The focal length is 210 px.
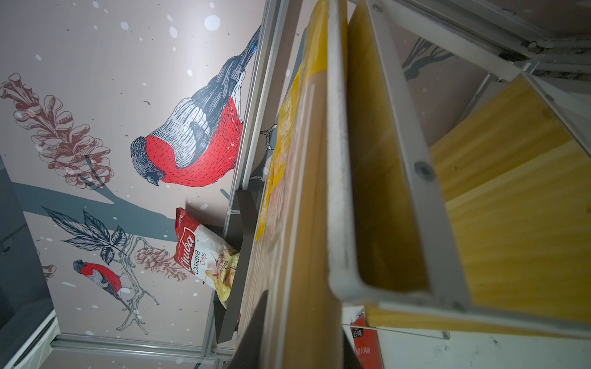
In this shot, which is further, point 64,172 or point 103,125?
point 64,172

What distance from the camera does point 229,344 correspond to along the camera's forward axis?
86.8cm

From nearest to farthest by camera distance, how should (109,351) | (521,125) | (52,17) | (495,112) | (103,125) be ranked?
(521,125) → (495,112) → (52,17) → (103,125) → (109,351)

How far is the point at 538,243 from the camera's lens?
0.528ft

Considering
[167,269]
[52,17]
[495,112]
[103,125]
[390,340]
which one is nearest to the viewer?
[495,112]

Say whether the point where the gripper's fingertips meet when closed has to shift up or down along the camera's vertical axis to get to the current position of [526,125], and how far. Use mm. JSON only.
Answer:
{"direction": "up", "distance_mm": 97}

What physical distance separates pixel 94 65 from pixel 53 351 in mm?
983

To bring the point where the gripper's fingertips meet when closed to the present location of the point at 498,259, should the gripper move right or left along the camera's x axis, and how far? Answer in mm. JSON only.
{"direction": "right", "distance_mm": 181}

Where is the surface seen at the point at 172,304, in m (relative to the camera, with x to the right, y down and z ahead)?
(-0.434, 0.409, 0.736)

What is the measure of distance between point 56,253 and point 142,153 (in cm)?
45.7

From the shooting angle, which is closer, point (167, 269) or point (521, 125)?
point (521, 125)

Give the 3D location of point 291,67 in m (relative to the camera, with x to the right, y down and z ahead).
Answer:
(-0.007, -0.203, 0.396)

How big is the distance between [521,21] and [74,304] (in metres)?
1.319

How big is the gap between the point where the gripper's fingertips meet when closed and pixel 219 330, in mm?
603

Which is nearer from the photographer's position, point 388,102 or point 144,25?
point 388,102

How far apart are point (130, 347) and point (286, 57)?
1105 millimetres

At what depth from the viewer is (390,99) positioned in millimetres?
89

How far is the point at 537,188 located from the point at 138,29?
56.8 centimetres

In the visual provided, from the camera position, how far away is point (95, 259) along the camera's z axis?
0.626m

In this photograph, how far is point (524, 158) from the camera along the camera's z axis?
0.181m

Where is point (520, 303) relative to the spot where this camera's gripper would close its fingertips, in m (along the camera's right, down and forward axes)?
(0.180, 0.040, 0.069)

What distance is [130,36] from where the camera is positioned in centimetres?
36.5

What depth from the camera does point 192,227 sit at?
50.9 centimetres

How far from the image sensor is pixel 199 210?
559 millimetres

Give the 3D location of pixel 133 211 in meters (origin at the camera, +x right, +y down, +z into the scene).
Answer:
(-0.432, 0.076, 0.555)

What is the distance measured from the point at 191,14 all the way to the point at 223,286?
1.670ft

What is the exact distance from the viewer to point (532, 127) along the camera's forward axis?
0.179 m
